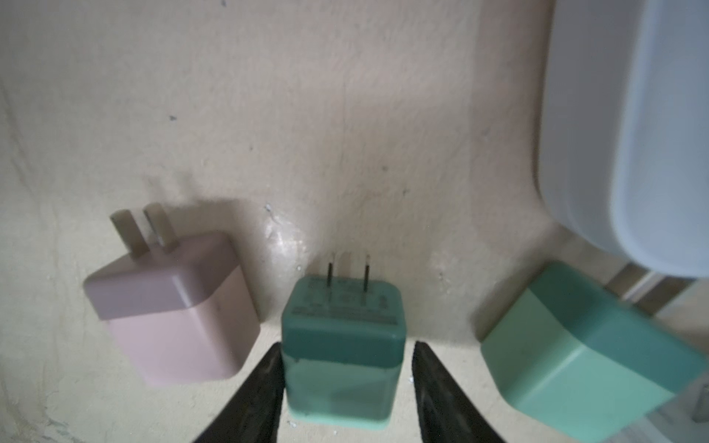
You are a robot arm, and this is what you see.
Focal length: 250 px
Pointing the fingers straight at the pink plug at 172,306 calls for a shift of 5.4 centimeters left and 3.0 centimeters up.
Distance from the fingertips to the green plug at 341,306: 2.4 centimeters.
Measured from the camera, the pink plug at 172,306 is 7.7 centimeters away.
